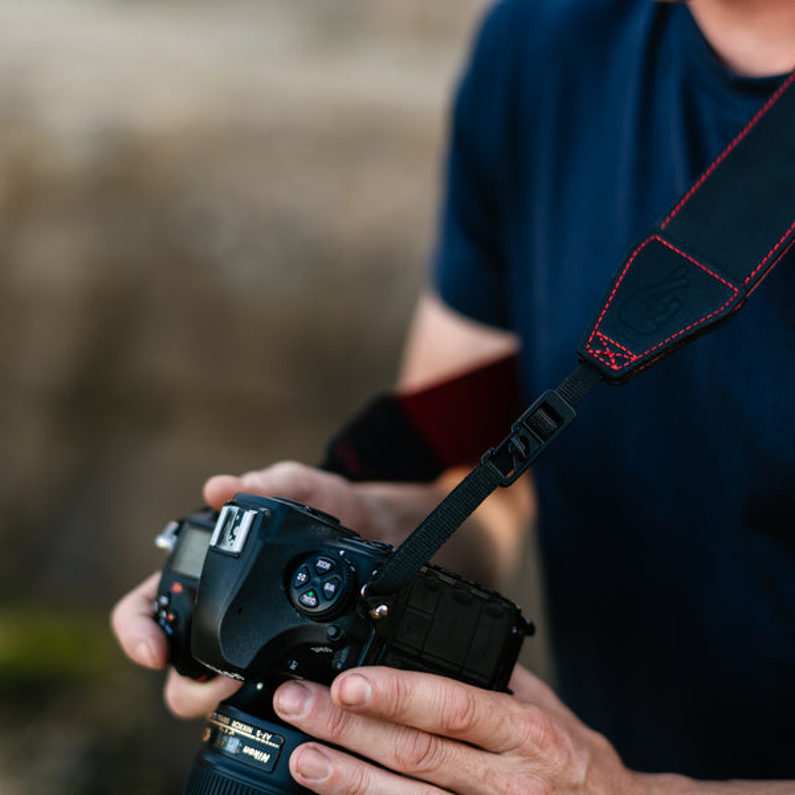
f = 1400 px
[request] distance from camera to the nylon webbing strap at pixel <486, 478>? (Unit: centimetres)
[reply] 52.0 centimetres.
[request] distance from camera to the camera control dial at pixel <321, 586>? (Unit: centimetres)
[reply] 53.0 centimetres.
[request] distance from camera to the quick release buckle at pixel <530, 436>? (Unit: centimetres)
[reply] 52.3 centimetres.
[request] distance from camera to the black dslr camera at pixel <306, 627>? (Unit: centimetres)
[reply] 53.4 centimetres.
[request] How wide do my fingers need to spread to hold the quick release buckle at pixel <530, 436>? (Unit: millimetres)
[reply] 15 millimetres.
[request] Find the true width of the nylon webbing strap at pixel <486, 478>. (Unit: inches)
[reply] 0.4 inches.
